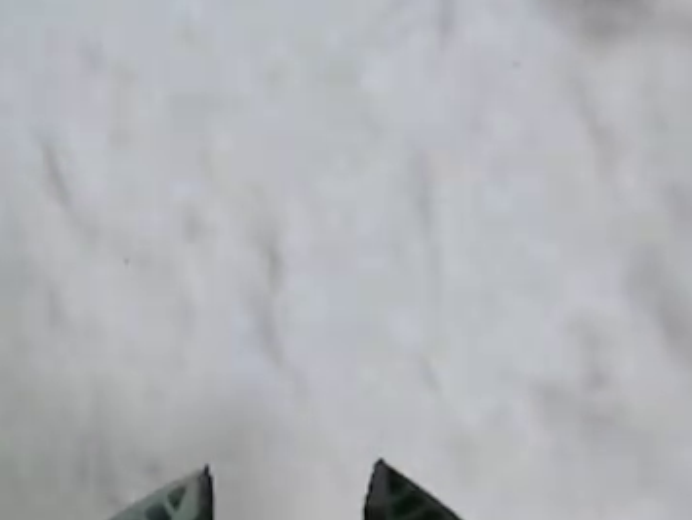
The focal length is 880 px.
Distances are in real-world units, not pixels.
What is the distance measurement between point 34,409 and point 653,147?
0.12 m

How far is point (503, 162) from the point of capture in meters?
0.15

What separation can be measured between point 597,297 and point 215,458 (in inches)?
2.74

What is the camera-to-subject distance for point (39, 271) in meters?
0.16

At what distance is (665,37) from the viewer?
15.2cm

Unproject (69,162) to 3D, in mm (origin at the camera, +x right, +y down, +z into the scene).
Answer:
(-52, -19, 165)

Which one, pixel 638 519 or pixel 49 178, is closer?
pixel 638 519

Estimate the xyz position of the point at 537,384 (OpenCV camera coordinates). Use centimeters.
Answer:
(3.1, 2.0, 14.8)

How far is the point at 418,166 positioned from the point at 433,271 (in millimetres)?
18

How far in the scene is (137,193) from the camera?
162 millimetres

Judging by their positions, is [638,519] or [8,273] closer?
[638,519]

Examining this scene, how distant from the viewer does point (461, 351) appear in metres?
0.15

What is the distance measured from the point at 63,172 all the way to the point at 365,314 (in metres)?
0.06

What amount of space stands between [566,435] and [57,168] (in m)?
0.10

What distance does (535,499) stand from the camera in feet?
0.48

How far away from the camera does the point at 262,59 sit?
0.16 m

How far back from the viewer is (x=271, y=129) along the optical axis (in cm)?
16.0

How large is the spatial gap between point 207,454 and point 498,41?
8.6 cm

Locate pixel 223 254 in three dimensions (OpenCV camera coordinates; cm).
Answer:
(-2.2, -0.1, 15.8)

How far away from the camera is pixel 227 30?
0.16 meters
